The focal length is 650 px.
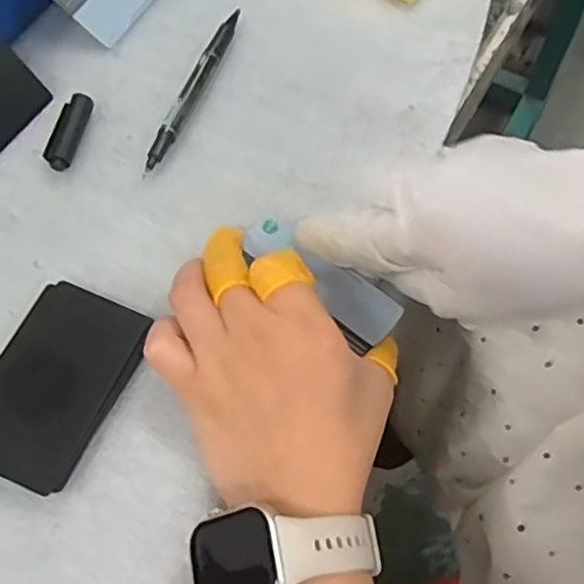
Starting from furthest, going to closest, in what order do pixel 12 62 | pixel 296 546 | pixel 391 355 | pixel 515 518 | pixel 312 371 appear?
pixel 515 518 → pixel 12 62 → pixel 391 355 → pixel 312 371 → pixel 296 546

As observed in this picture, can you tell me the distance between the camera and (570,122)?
1.49m

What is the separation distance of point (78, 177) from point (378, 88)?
171 millimetres

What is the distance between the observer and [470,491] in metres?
0.48

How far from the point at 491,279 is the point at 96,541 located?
0.646 ft

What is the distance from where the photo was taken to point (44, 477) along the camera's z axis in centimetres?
27.0

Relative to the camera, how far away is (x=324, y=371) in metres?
0.26

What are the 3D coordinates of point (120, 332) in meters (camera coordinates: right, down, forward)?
(-0.078, 0.019, 0.299)

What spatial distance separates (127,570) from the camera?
26.4 cm

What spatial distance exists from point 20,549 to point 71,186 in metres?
0.18

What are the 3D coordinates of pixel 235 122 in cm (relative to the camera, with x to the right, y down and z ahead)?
(-3.1, -9.3, 36.2)

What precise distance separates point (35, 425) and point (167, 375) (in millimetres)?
63

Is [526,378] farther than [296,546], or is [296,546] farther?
[526,378]

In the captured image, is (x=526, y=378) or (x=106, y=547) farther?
(x=526, y=378)

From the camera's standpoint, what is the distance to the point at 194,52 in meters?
0.38

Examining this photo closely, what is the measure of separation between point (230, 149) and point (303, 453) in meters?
0.18

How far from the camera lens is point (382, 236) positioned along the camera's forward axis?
0.29 m

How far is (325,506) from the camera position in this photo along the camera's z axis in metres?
0.25

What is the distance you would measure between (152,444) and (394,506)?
0.81 metres

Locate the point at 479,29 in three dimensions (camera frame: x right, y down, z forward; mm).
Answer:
(112, -156, 392)

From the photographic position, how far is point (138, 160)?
0.35 m

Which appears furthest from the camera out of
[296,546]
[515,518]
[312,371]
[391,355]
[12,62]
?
[515,518]

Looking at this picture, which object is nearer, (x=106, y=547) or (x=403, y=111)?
(x=106, y=547)
